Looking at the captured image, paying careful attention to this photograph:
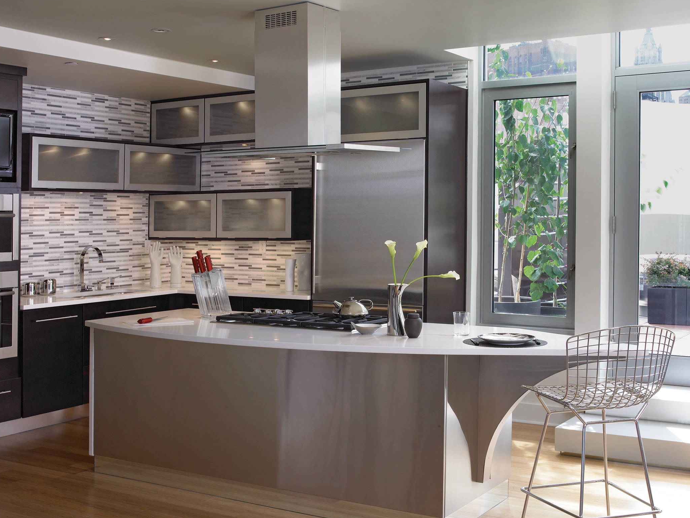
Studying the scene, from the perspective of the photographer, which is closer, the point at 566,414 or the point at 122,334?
the point at 122,334

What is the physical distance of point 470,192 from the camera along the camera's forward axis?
5370 millimetres

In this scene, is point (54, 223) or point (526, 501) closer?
point (526, 501)

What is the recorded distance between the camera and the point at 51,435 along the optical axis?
4819 millimetres

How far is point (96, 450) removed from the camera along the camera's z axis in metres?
4.07

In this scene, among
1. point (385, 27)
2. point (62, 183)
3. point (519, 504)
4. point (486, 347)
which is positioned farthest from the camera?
point (62, 183)

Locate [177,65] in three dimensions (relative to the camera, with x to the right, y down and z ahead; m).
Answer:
(-1.26, -1.46, 5.26)

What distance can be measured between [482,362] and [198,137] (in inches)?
140

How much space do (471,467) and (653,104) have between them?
309cm

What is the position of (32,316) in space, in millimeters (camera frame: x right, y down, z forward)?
(-2156, 398, 4857)

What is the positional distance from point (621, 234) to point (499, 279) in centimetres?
97

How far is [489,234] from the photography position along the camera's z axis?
17.8ft

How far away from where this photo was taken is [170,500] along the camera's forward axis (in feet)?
12.0

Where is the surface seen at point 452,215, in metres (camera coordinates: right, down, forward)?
(0.81, -0.33, 5.21)

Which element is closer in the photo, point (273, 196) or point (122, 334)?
point (122, 334)

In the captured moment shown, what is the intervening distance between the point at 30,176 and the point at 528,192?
3.71m

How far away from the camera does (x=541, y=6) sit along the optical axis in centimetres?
388

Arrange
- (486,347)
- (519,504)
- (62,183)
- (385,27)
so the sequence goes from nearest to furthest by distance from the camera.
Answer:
(486,347), (519,504), (385,27), (62,183)

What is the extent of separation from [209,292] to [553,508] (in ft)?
7.29

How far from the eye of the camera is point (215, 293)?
4087 mm

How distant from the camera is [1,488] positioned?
12.5 ft

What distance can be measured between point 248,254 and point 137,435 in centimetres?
253

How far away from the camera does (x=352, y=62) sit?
540 cm
